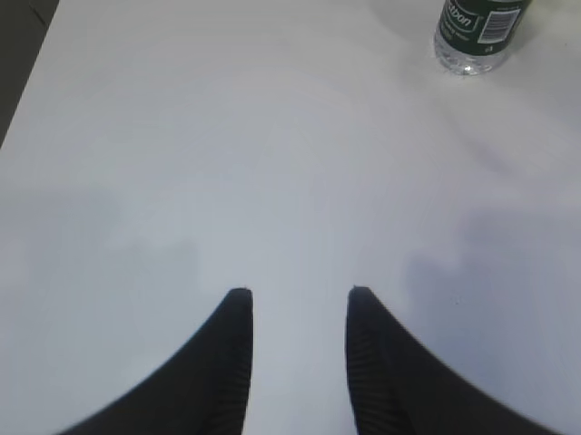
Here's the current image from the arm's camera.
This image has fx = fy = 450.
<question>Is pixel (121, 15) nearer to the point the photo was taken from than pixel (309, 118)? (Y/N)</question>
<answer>N</answer>
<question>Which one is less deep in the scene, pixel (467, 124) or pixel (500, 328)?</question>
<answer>The nearer one is pixel (500, 328).</answer>
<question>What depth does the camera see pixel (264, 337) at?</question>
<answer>305 mm from the camera.</answer>
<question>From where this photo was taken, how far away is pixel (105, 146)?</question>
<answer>Depth: 372 mm.</answer>
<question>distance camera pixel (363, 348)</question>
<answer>That's 97 mm.</answer>
